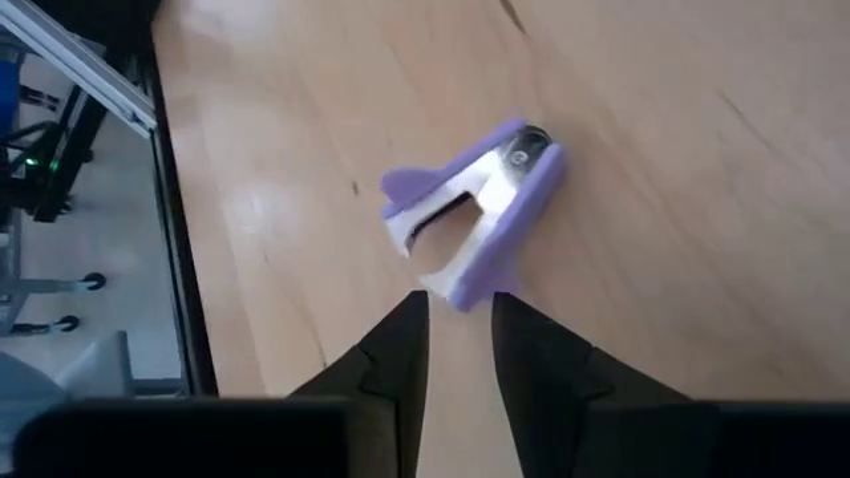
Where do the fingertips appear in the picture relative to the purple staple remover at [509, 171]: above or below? below
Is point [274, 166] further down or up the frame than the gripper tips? up
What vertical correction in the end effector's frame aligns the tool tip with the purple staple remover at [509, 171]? up: 0.030 metres
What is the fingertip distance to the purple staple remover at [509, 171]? approximately 0.042 metres
